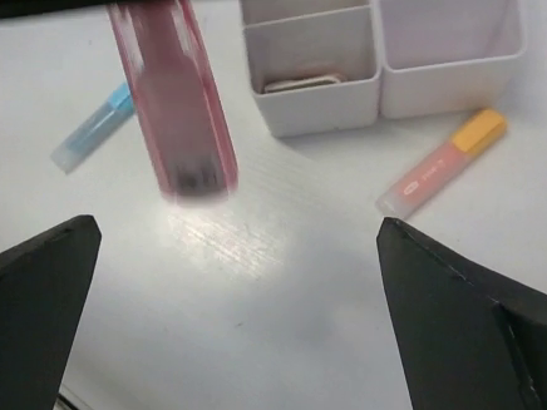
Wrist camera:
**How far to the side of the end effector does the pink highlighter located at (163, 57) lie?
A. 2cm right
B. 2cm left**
B.

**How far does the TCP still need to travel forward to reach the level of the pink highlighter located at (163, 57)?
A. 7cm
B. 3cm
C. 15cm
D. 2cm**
B.

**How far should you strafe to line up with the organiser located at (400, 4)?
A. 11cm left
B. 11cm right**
B.

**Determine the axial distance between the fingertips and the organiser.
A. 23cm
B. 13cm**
A.

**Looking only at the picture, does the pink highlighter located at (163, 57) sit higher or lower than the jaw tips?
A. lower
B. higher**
B.

